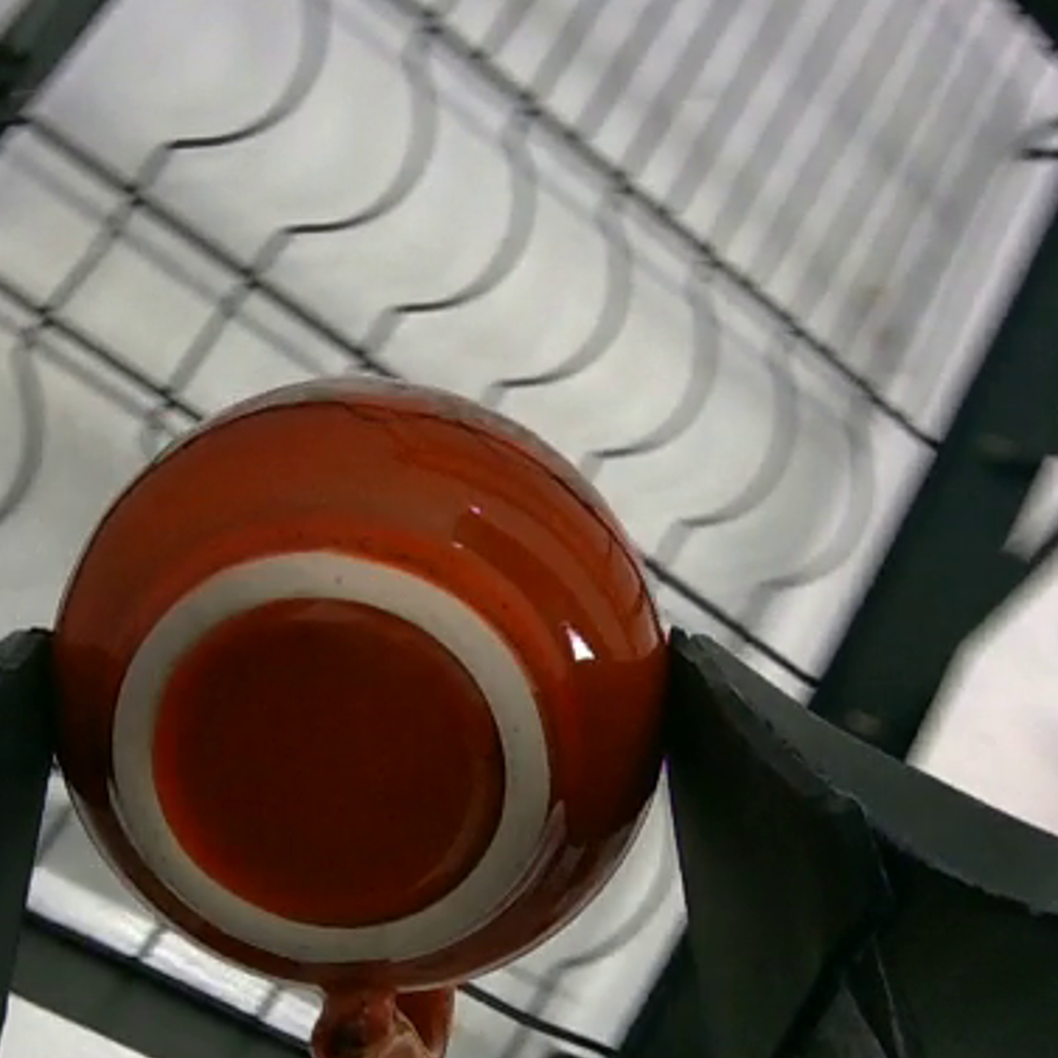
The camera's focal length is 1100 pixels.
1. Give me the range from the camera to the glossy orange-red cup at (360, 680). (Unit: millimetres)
It's 124 millimetres away.
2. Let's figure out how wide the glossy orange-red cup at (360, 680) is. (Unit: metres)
About 0.077 metres.
